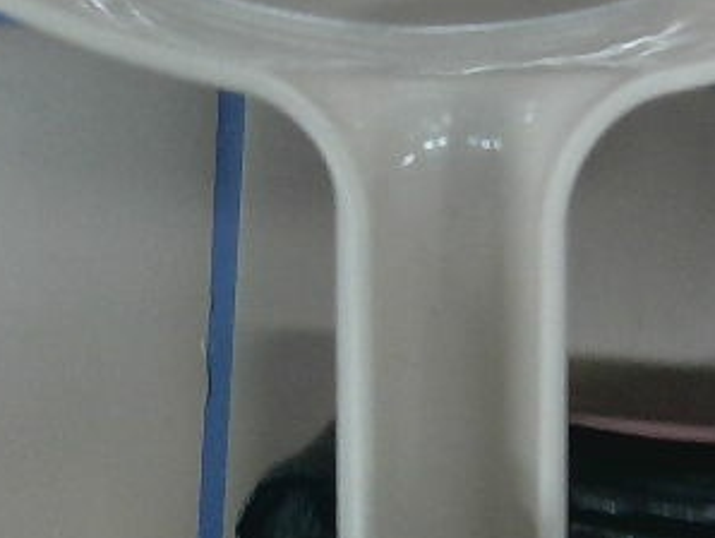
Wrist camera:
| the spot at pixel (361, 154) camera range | 5.7 in |
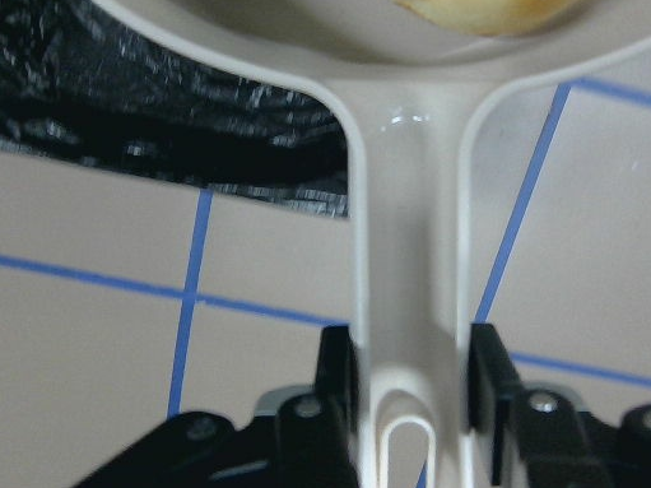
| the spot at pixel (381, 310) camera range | 5.9 in |
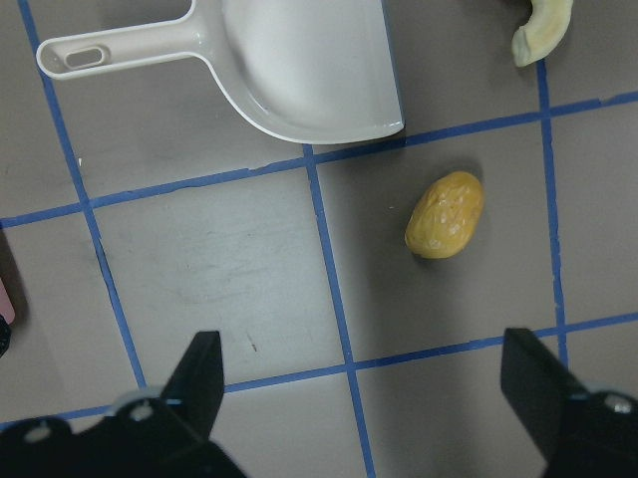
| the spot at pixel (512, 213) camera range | 19.0 in |
